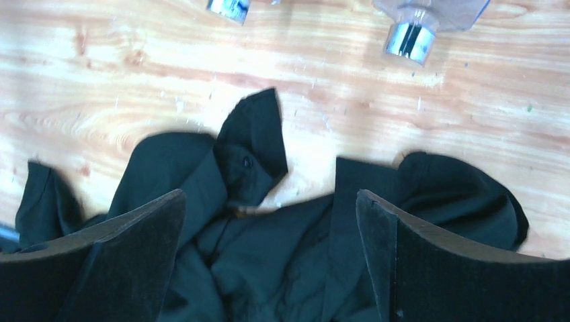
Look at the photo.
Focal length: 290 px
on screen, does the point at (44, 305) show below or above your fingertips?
In the shot, the point at (44, 305) is below the fingertips.
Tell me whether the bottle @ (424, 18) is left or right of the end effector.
Looks like right.
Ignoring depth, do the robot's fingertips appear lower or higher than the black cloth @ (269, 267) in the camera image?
In the camera image, the robot's fingertips appear higher than the black cloth @ (269, 267).
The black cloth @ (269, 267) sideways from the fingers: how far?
Roughly 0.6 cm left.
